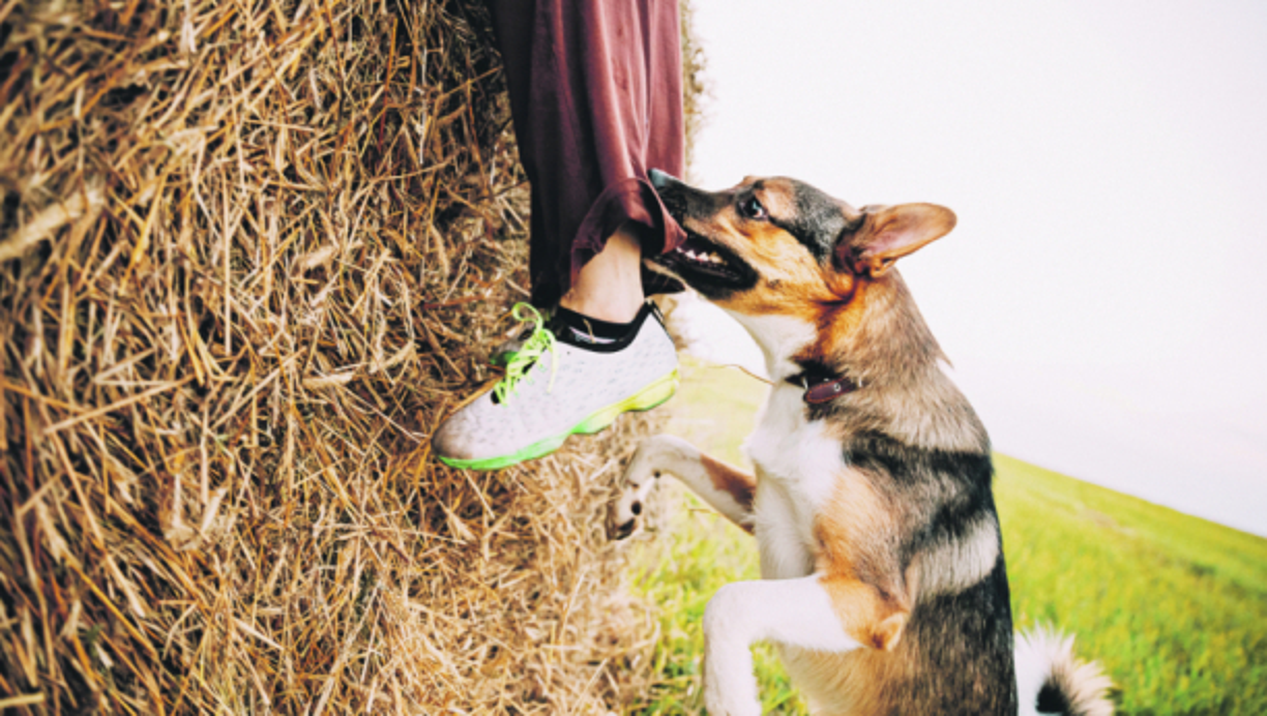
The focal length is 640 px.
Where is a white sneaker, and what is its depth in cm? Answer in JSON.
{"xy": [560, 392], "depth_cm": 58.1}
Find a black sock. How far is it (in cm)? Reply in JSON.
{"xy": [597, 330], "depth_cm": 60.1}
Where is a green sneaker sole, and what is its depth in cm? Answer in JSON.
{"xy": [580, 427], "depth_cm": 59.5}
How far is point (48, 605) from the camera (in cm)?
42.3
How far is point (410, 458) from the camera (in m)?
0.609
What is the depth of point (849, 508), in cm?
62.8
